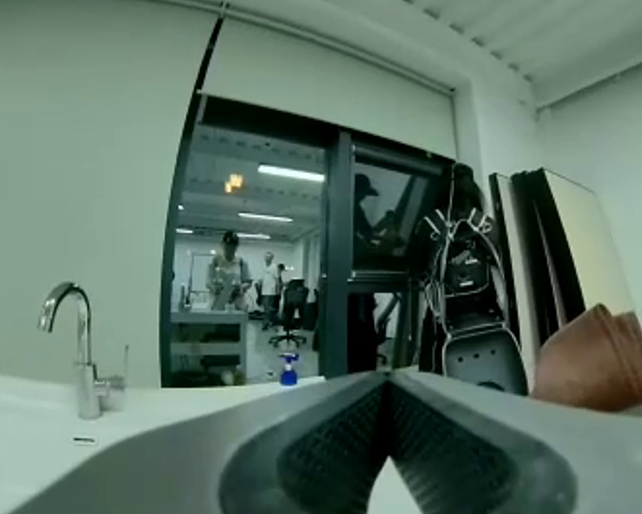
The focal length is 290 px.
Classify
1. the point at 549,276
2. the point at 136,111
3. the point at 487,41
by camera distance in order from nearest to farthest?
1. the point at 136,111
2. the point at 549,276
3. the point at 487,41

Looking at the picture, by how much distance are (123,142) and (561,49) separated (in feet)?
9.877

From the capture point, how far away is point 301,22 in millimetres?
1450

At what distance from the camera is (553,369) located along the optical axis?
139mm

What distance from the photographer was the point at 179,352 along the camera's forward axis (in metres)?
2.236

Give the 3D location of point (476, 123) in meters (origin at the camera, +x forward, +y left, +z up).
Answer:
(1.718, -1.064, 0.940)

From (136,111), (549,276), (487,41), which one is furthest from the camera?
(487,41)

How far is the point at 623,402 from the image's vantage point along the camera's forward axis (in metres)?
0.096

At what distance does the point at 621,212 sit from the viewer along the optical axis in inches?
56.95

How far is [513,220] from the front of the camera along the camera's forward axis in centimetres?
164.3

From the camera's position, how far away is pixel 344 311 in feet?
5.161

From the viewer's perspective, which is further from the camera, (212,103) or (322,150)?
(322,150)

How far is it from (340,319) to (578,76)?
269.0 centimetres

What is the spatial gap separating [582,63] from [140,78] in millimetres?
3134

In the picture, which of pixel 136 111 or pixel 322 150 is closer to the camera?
pixel 136 111

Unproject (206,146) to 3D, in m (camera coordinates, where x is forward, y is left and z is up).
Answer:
(3.610, 1.517, 1.389)

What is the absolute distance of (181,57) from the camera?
1286mm

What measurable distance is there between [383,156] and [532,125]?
1.589 meters

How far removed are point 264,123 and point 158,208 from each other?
2.729ft

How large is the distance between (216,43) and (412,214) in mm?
1543

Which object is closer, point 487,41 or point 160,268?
point 160,268

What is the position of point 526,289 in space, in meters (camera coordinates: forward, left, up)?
(1.604, -1.314, -0.245)

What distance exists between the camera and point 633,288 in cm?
137.5
